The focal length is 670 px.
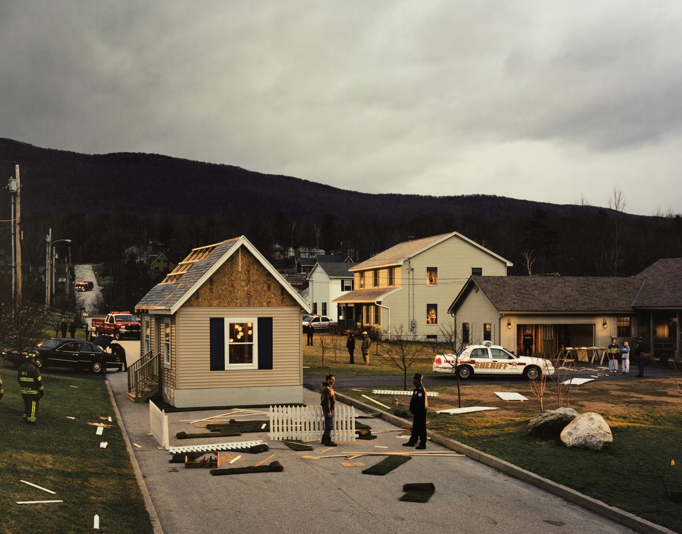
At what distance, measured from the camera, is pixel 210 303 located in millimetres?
23497

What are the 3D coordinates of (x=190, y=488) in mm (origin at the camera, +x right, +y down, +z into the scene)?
(-2846, 4208, 12691)

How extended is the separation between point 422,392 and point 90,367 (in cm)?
2398

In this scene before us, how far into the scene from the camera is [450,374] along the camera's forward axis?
34.6 metres

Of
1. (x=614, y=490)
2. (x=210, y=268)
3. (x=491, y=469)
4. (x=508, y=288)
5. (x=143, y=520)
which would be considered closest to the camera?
(x=143, y=520)

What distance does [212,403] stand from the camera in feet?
76.5

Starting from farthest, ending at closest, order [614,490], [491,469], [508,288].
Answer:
[508,288] > [491,469] > [614,490]

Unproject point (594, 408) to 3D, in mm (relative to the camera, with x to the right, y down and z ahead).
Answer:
(8621, 4807, 22916)

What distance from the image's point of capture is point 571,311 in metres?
43.4

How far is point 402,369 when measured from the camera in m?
36.5

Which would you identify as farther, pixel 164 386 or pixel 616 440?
pixel 164 386

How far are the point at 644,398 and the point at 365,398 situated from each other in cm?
1046

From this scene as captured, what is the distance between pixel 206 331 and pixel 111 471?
10197 millimetres

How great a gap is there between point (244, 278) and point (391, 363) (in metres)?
19.2

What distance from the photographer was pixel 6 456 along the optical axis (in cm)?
1249

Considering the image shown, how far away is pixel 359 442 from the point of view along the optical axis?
1783 centimetres

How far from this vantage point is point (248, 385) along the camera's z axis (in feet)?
78.3

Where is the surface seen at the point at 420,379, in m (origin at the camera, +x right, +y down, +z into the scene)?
(2.02, 2.87, 17.07)

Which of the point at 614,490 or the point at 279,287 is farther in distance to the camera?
the point at 279,287

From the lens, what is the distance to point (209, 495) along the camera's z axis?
1219 cm

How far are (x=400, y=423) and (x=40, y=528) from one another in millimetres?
13008

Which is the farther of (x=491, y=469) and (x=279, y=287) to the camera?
(x=279, y=287)

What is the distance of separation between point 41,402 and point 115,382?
10.8m
